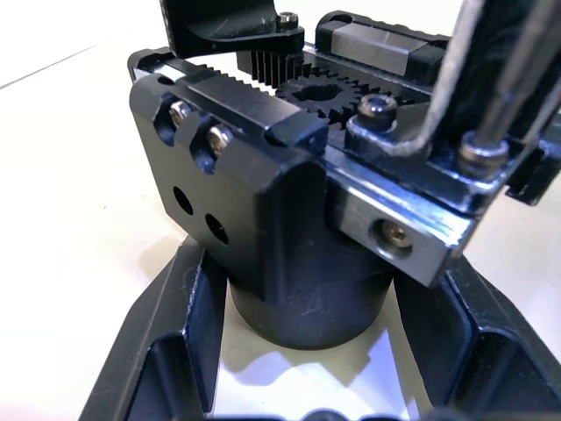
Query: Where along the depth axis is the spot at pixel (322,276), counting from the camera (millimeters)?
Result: 64 mm.
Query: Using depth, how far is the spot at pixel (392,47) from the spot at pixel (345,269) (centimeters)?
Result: 4.4 cm.
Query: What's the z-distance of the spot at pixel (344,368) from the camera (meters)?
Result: 0.088 m.
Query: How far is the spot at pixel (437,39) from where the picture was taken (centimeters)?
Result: 6.9 cm.
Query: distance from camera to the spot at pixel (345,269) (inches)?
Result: 2.6 in.
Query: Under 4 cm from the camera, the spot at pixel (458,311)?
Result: No.
